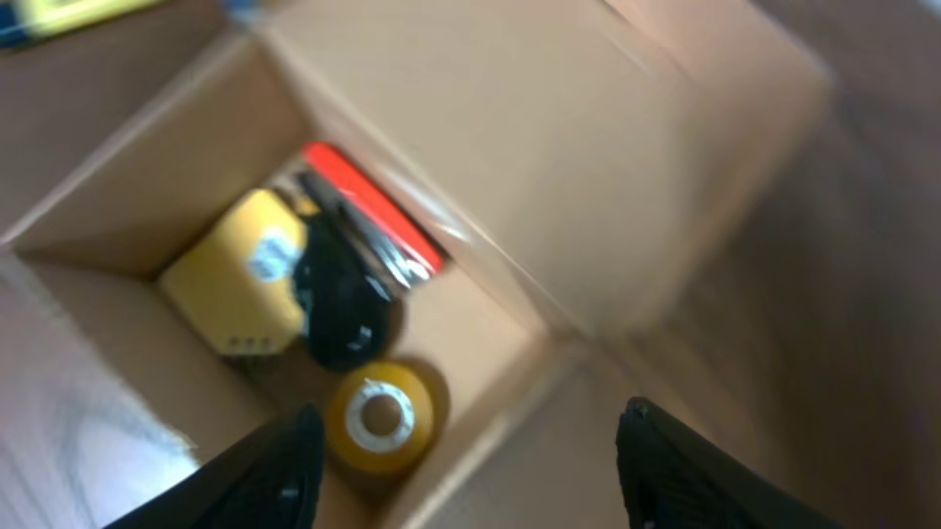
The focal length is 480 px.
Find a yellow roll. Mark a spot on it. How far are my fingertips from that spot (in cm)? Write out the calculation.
Where the fingertips would meet: pixel (465, 437), depth ≈ 9.5 cm
Yellow roll: pixel (380, 454), depth ≈ 25.4 cm
Forward = object depth − fingertip depth = 25.4 − 9.5 = 15.9 cm
Right of the fingertips ≈ -4.6 cm
Down from the fingertips ≈ 6.8 cm
Distance = √(forward² + right² + down²) = √(15.9² + (-4.6)² + 6.8²) = 17.9 cm
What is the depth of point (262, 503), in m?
0.072
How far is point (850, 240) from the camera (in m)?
0.291
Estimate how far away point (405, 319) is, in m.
0.276
